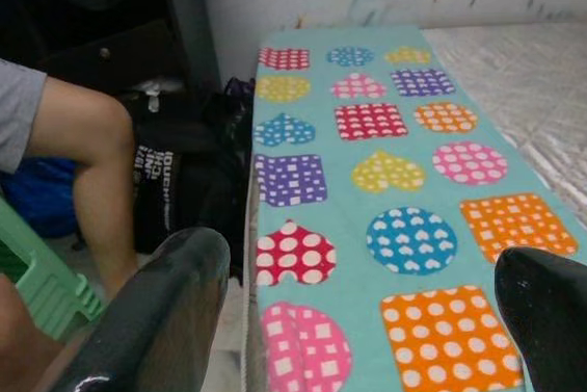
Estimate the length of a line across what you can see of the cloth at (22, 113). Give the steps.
Real size ≈ 15.4 cm
Endpoints: (22, 67), (22, 157)
Apparent size = 157 - 67 = 90 px
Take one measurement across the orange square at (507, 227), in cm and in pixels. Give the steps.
Real size ≈ 13.7 cm
Endpoints: (472, 231), (561, 223)
Apparent size = √((561 - 472)² + (231 - 223)²) = 89 px
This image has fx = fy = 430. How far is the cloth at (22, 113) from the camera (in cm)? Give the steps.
Distance = focal length × real size / apparent size = 430 × 15.4 / 90 = 73.6 cm
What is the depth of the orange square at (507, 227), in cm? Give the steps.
Distance = focal length × real size / apparent size = 430 × 13.7 / 89 = 66.2 cm
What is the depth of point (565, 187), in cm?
70.0
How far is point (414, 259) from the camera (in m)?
0.588
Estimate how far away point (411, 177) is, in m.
0.731
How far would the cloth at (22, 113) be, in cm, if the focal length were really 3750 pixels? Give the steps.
Distance = focal length × real size / apparent size = 3750 × 15.4 / 90 = 641.7 cm
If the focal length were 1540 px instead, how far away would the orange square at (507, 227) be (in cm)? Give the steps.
Distance = focal length × real size / apparent size = 1540 × 13.7 / 89 = 237.1 cm
